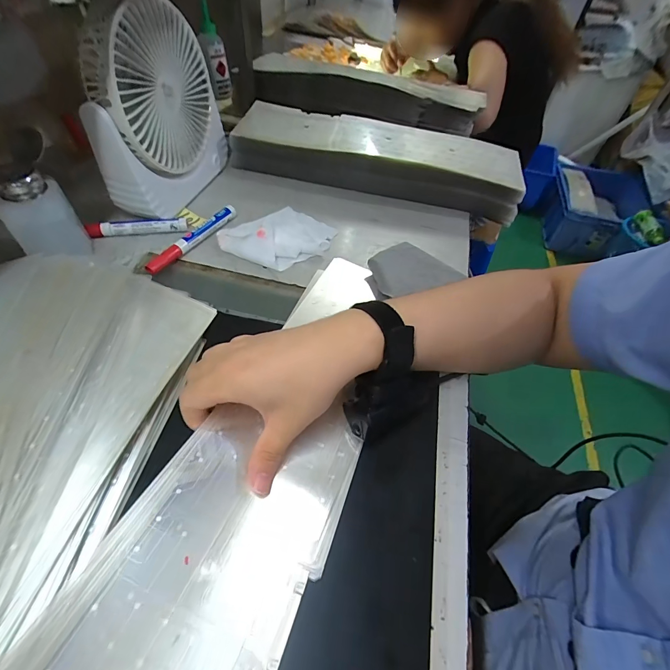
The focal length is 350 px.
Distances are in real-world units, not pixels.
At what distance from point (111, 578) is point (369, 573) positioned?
15.6 cm

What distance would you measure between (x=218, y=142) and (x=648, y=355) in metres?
0.560

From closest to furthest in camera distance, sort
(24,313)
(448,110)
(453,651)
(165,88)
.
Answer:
(453,651)
(24,313)
(165,88)
(448,110)

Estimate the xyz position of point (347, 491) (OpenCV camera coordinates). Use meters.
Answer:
(0.009, 0.116, 0.257)

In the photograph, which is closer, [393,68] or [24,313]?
[24,313]

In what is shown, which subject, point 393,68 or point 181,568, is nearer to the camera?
point 181,568

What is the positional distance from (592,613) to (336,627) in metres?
0.202

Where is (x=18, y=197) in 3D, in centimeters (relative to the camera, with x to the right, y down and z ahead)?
(-29.9, -13.0, 32.6)

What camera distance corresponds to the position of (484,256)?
1221mm

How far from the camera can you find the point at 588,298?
28.6cm

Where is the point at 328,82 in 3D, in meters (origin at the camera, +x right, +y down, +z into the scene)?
(-0.012, -0.432, 0.592)

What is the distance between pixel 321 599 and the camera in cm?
21.9

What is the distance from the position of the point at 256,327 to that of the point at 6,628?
257mm

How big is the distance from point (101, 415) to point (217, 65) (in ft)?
2.402

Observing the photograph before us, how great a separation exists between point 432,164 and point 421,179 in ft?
0.081

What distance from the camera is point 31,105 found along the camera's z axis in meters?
0.511

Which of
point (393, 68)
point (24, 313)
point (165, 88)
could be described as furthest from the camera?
point (393, 68)

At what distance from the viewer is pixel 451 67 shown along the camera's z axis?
0.997 metres

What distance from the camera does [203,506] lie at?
23.8cm

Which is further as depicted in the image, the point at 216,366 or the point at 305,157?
the point at 305,157

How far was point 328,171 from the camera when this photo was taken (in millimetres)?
508

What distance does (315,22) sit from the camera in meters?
1.150

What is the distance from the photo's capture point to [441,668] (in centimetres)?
20.5
